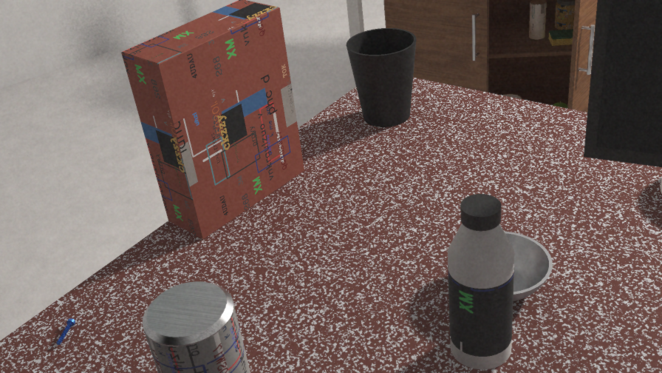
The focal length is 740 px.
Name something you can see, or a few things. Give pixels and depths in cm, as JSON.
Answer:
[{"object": "cup", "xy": [383, 74], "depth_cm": 92.5}, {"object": "bottle", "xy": [481, 286], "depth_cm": 56.7}, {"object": "bolt", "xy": [65, 331], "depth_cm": 70.4}, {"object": "box", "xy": [217, 113], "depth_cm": 77.3}]

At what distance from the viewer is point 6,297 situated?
7.271 feet

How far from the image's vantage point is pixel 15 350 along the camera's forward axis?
2.287ft

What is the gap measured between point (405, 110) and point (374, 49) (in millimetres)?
93

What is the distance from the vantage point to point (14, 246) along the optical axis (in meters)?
2.43

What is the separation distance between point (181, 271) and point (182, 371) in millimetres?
254

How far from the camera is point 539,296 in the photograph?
26.80 inches

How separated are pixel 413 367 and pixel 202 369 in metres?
0.19

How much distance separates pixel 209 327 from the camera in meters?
0.52

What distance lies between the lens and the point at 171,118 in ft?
2.40

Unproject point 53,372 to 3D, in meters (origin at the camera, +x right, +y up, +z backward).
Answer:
(-0.249, -0.167, -0.667)

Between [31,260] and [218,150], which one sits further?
[31,260]

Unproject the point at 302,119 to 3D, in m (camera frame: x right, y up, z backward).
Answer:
(-0.113, 0.266, -2.957)

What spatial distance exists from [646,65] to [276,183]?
0.46 meters

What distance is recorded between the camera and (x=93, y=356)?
0.68m

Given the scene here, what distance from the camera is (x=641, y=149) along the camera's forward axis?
572 mm

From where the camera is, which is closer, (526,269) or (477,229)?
(477,229)
